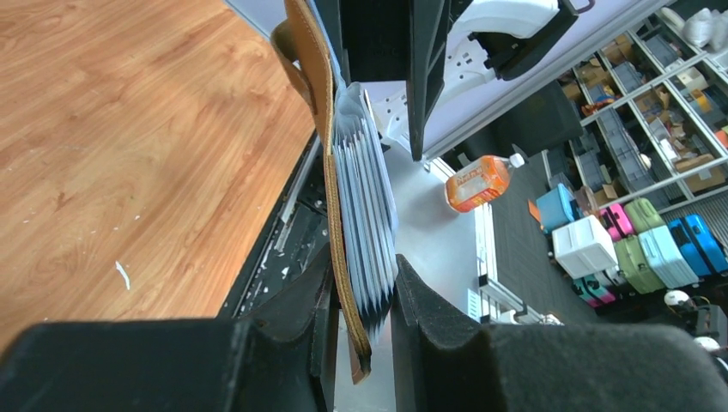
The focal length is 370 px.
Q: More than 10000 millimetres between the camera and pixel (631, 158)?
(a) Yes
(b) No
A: b
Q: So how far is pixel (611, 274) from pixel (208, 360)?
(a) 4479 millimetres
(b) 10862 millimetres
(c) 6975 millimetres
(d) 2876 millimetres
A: a
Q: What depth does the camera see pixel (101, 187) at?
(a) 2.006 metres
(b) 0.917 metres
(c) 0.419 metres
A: c
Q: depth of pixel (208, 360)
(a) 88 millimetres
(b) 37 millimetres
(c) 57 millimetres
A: b
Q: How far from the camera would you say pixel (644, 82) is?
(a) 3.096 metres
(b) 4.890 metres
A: b
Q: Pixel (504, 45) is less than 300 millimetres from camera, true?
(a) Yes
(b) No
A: b
